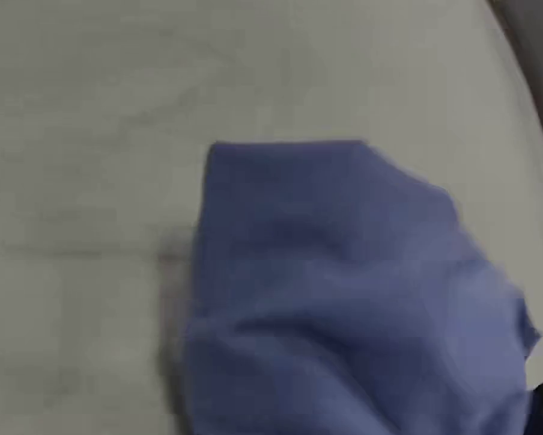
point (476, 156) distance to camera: 30 centimetres
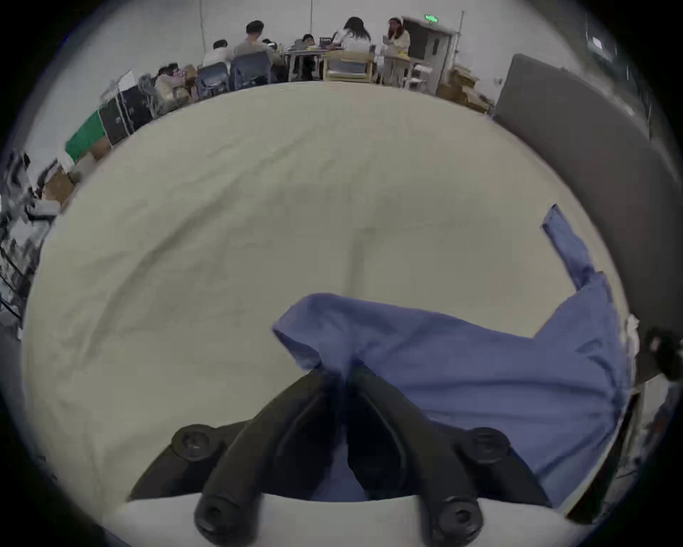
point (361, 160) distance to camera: 23 centimetres
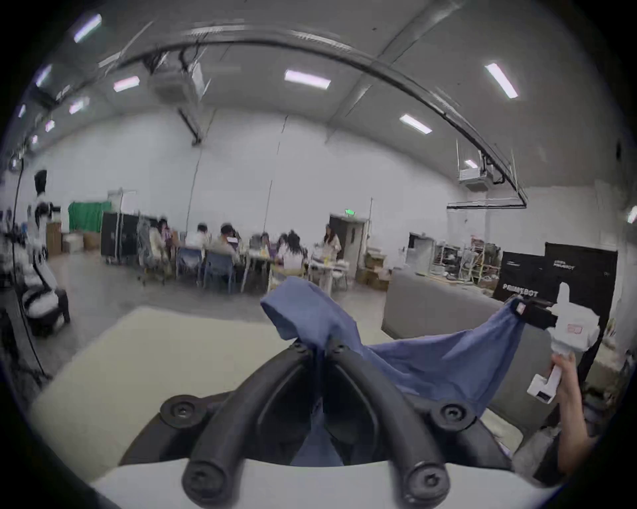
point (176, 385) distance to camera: 52 centimetres
